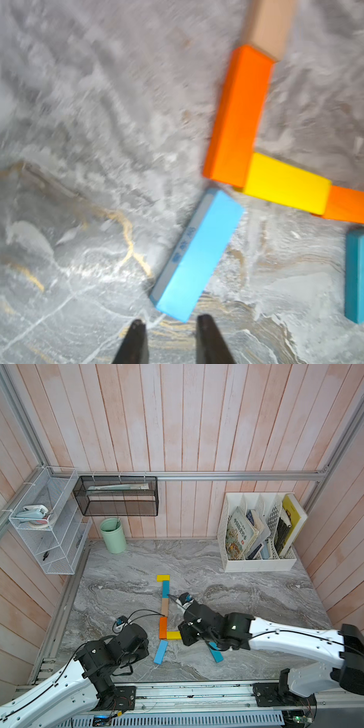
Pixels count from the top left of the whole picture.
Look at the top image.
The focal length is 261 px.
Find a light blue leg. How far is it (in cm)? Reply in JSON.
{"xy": [197, 256], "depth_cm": 17.7}
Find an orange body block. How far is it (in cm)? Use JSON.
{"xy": [355, 206], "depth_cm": 24.2}
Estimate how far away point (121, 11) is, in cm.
15.4
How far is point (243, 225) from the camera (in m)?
0.208
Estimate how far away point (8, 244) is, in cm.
14.3
